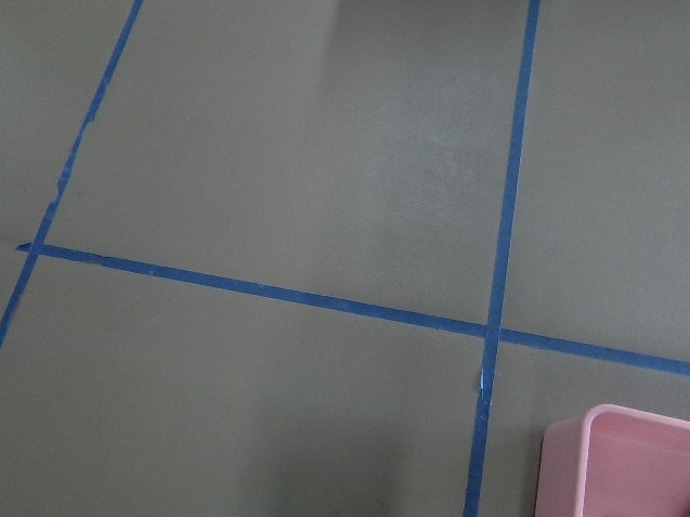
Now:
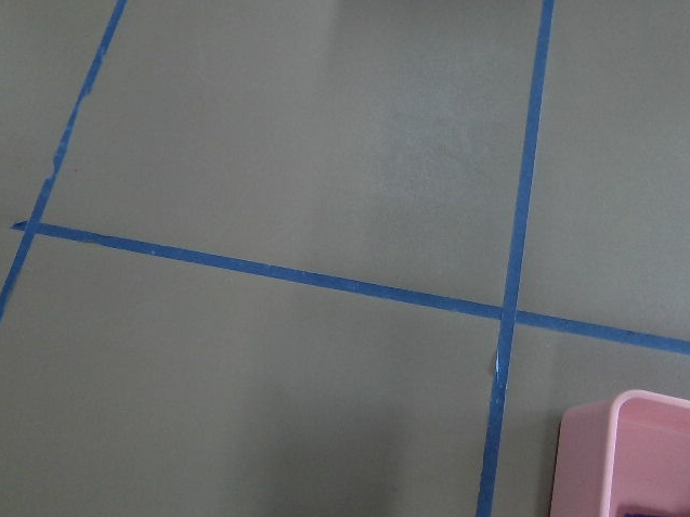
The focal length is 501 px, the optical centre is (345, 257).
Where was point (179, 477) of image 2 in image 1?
[173, 491]
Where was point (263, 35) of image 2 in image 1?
[259, 65]
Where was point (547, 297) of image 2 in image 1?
[530, 316]
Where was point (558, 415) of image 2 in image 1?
[540, 431]
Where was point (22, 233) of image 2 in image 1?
[26, 254]
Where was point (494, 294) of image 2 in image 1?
[479, 312]
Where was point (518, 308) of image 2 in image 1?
[501, 326]
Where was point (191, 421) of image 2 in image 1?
[185, 436]
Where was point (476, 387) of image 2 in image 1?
[461, 403]
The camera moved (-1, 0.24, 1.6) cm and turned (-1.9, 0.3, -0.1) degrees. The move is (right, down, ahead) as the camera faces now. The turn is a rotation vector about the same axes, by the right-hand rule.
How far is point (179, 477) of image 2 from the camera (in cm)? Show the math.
Match in image 1: (173, 491)
Lens distortion: small
With the camera's turn undone = (173, 491) rotated by (1.9, -0.3, 0.1) degrees = (172, 471)
Shift in x = 172 - 179 = -7 px, too small to triangulate
Estimated depth ≈ 36.4 cm
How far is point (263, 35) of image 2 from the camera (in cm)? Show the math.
Match in image 1: (259, 65)
Lens distortion: small
With the camera's turn undone = (259, 65) rotated by (1.9, -0.3, 0.1) degrees = (255, 45)
Shift in y = 45 - 35 = 10 px
Pixels from centre = 45 - 257 = -212 px
Depth = (focal length × move down - pixels from centre × move ahead) / shift = (501 × 0.24 - (-212) × 1.6) / 10 = (120.24 - (-339.2)) / 10 = 459.44 / 10 = 45.9 cm
